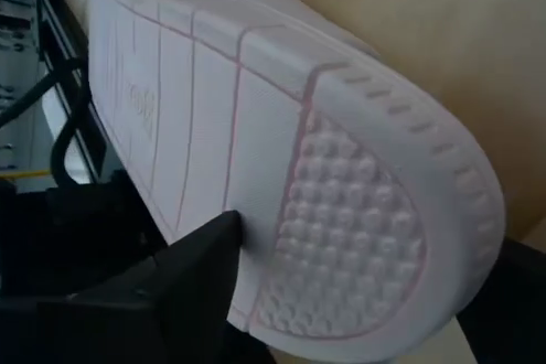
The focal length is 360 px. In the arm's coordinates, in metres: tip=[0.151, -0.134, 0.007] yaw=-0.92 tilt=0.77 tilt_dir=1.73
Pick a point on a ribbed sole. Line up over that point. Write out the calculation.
Ribbed sole: pixel (312, 177)
Where the gripper would land: (336, 231)
Error right in the image ≈ 0.012 m, ignoring height (the point only appears left of the landing spot because of the viewpoint)
Error up in the image ≈ 0.017 m
Image right, in the arm's axes = (cos(yaw), sin(yaw)) = (cos(-0.92), sin(-0.92)) = (0.606, -0.796)
Image up, in the arm's axes = (-sin(yaw), cos(yaw)) = (0.796, 0.606)
Move = error right · image right + error up · image up = 0.012 · (0.606, -0.796) + 0.017 · (0.796, 0.606) = (0.021, 0.001) m
New position = tip + move = (0.151, -0.134) + (0.021, 0.001) = (0.172, -0.133) m
Length of the move = √(0.021² + 0.001²) = 0.021 m
Lined up before moving (within 0.02 m)? 0.021 ≥ 0.02, so no
